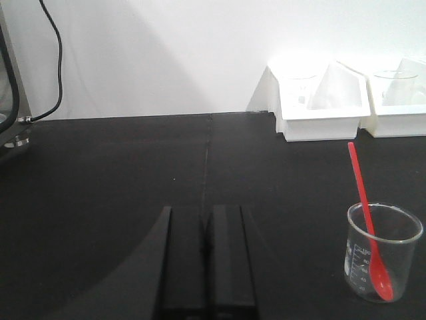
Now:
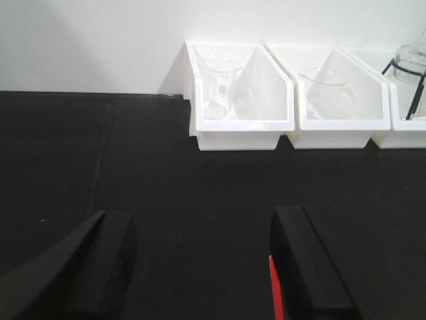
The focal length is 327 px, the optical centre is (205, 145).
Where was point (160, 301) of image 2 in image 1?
[267, 221]
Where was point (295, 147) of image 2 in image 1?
[374, 136]
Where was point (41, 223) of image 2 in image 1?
[173, 181]
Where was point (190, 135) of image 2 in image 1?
[277, 131]
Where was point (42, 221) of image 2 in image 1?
[174, 180]
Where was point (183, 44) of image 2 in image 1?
[265, 67]
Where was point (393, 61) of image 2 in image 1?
out of view
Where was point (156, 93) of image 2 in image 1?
[244, 110]
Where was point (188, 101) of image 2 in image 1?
[272, 112]
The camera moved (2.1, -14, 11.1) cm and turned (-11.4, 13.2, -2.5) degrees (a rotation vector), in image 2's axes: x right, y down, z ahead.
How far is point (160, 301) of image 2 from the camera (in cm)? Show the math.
In image 1: (267, 221)
Lens distortion: small
Without the rotation = (267, 221) rotated by (11.4, -13.2, 2.5) degrees = (188, 155)
Parallax in y = 155 - 301 = -146 px
Pixels from centre = 155 - 145 = 10 px
Depth = (focal length · move down - pixels from centre · move ahead) / parallax = (327 · (-14) - 10 · 11.1) / (-146) = (-4578 - 111) / (-146) = -4689 / (-146) = 32.1 cm
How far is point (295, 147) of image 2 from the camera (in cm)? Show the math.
In image 1: (374, 136)
Lens distortion: small
Without the rotation = (374, 136) rotated by (11.4, -13.2, 2.5) degrees = (291, 78)
Parallax in y = 78 - 147 = -69 px
Pixels from centre = 78 - 145 = -67 px
Depth = (focal length · move down - pixels from centre · move ahead) / parallax = (327 · (-14) - (-67) · 11.1) / (-69) = (-4578 - (-743.7)) / (-69) = -3834.3 / (-69) = 55.6 cm
